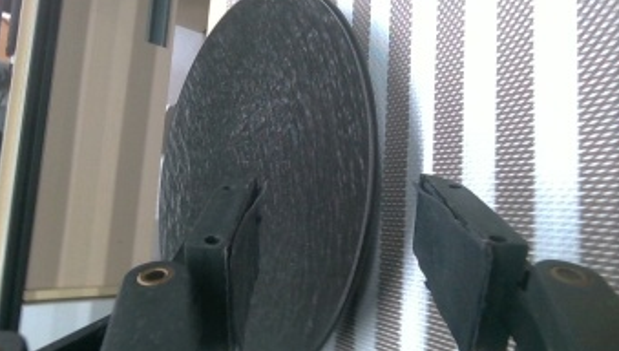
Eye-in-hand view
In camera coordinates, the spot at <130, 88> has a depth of 48.5in.
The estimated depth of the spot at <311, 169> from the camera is 7.2in.
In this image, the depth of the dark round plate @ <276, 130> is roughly 8.3in.
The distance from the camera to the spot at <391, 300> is 5.8in.
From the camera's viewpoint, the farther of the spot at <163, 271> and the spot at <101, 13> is the spot at <101, 13>.
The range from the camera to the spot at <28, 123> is 31.2in.
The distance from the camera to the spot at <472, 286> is 2.9in.
